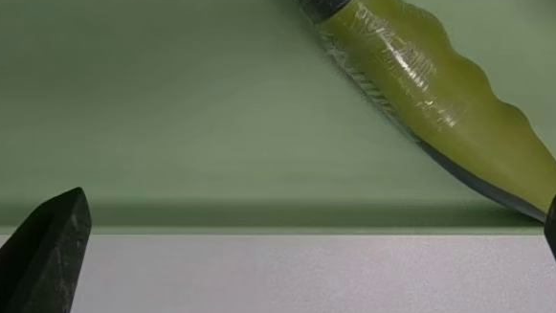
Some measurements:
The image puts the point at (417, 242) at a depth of 230 millimeters.
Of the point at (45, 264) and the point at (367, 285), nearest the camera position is the point at (45, 264).
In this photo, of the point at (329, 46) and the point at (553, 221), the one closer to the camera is the point at (553, 221).
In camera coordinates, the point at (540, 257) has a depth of 240 millimeters.
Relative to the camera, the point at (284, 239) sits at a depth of 222 millimeters.
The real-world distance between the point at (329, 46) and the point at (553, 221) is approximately 85 millimeters.
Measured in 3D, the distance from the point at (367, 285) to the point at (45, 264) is 157 millimeters.
